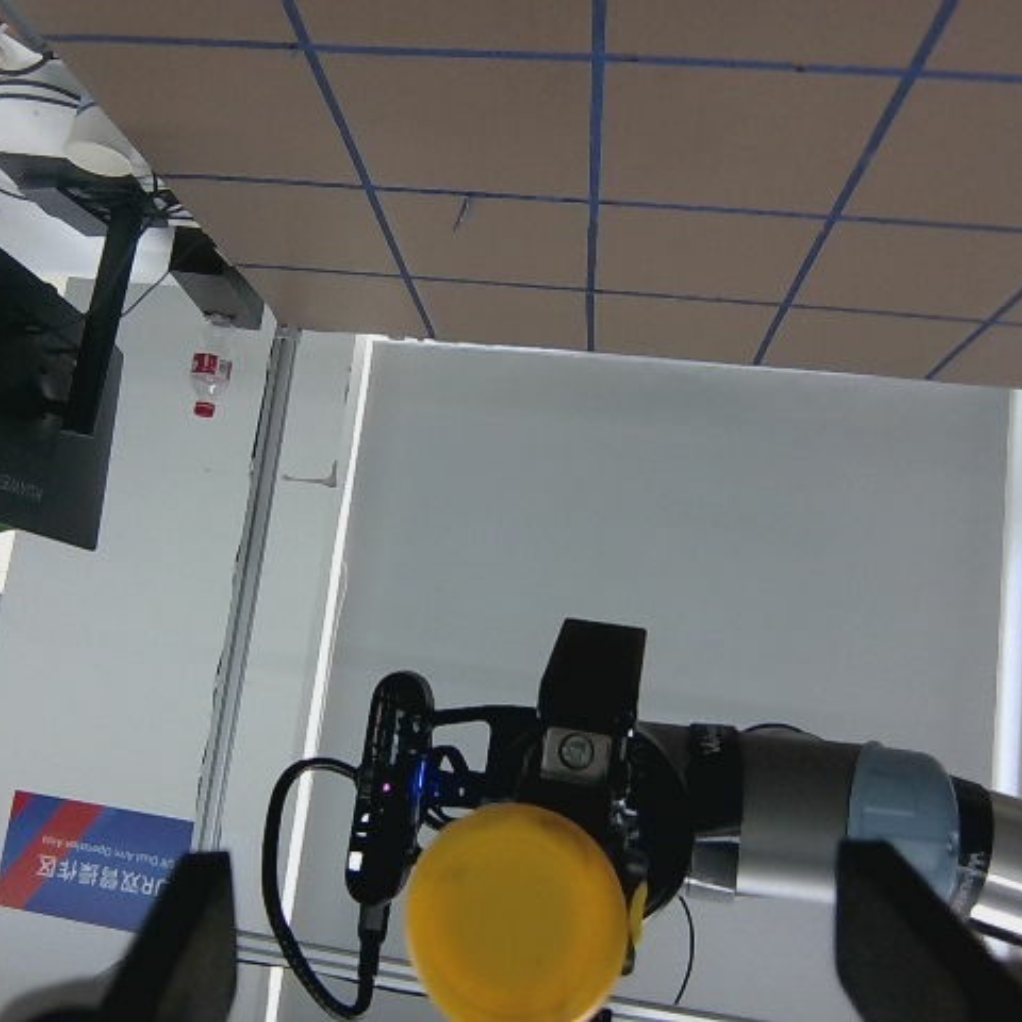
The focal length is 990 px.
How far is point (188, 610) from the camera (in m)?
2.611
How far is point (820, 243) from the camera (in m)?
1.060
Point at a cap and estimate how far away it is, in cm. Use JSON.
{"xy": [518, 903], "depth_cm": 26.7}
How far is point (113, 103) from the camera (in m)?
0.950
